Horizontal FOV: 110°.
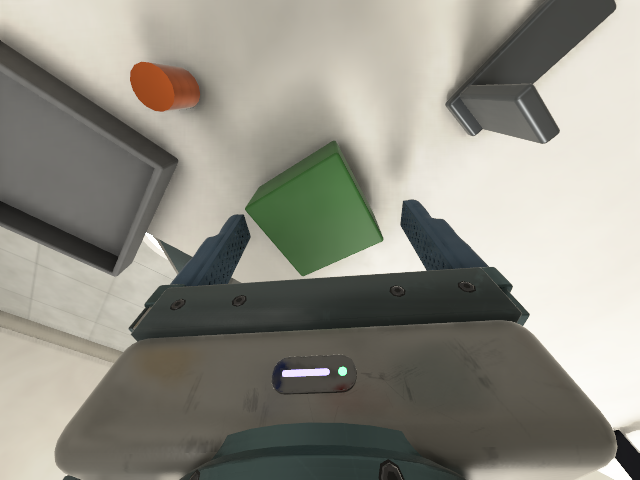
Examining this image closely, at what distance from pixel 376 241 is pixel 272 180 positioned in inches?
3.47

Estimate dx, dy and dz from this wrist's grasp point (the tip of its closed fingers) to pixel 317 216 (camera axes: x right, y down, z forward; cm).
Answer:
(-0.4, -0.1, -1.4)

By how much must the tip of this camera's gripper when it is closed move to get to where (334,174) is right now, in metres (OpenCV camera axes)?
(0.006, -0.024, -0.030)

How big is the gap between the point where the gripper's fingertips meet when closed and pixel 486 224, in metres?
0.15

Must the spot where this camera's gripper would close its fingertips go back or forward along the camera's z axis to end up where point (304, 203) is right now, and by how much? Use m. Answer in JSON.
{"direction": "back", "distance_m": 0.020}

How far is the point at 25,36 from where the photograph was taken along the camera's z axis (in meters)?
0.13

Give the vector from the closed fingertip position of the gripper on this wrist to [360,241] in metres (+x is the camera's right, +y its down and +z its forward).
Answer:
(0.026, 0.016, -0.004)

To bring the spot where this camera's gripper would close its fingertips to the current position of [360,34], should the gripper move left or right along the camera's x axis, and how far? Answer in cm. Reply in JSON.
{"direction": "right", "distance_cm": 2.1}

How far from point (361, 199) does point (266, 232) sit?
6.8cm

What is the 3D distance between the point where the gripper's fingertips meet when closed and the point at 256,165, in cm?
6.5

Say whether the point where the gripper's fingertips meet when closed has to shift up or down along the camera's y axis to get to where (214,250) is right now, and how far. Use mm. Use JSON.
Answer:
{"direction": "down", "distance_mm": 21}

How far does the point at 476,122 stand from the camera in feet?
0.48

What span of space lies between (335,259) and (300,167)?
7.0cm

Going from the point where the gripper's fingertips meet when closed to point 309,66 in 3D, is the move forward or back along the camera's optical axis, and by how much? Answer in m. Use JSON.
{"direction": "back", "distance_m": 0.026}

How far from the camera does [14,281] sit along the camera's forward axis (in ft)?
4.68

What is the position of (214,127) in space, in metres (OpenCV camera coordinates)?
(-0.073, -0.078, 0.156)

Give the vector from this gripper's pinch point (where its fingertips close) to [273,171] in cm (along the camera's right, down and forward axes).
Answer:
(-3.8, -3.8, 1.0)

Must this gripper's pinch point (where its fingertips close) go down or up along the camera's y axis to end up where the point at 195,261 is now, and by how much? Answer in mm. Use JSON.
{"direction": "down", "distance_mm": 26}

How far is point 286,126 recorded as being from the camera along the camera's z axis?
0.510 feet

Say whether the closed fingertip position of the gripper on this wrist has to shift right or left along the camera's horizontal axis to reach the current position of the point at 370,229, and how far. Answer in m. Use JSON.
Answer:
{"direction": "right", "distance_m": 0.032}
